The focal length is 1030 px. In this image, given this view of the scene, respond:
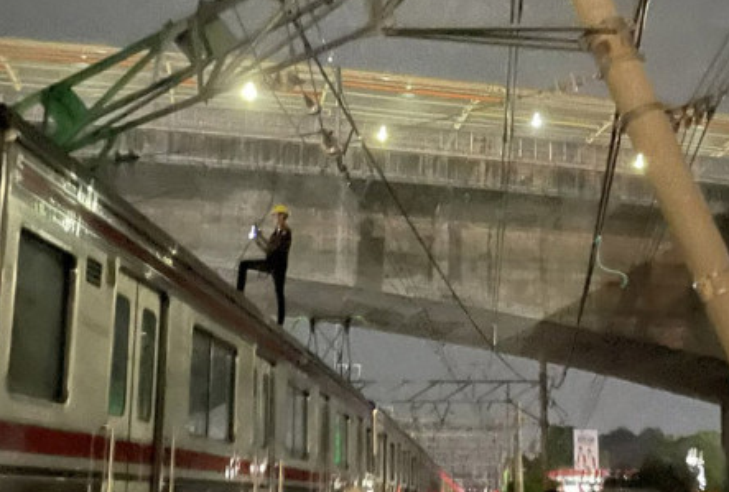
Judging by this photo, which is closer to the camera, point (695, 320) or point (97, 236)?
point (97, 236)

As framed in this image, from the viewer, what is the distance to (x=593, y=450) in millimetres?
25271

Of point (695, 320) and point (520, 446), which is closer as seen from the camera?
point (695, 320)

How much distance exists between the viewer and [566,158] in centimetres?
2033

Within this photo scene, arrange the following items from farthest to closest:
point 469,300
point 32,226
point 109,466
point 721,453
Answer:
point 721,453 → point 469,300 → point 109,466 → point 32,226

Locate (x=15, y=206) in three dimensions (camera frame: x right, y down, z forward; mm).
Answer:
(-1409, -159, 4284)

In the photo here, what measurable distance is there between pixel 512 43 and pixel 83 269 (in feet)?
12.3

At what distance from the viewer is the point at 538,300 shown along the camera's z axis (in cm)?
2177

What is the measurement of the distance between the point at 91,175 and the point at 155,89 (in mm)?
3437

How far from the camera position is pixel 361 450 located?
15976 millimetres

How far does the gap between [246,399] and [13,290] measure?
4306mm

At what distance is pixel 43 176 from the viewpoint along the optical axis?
4614 millimetres

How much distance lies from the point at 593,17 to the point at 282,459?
5.18m

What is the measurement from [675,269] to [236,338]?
15.5m

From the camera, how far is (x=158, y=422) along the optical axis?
6105mm

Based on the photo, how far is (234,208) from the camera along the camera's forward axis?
20837 millimetres

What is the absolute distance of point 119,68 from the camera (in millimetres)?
21227

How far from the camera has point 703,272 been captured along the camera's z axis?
253 inches

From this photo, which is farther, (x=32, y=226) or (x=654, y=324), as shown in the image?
(x=654, y=324)

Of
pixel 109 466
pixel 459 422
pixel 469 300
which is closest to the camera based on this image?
pixel 109 466

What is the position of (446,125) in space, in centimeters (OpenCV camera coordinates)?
(169, -246, 2108)

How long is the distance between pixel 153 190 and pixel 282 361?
1168cm

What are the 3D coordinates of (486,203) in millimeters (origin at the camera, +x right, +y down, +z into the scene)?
(2529, -887, 21290)
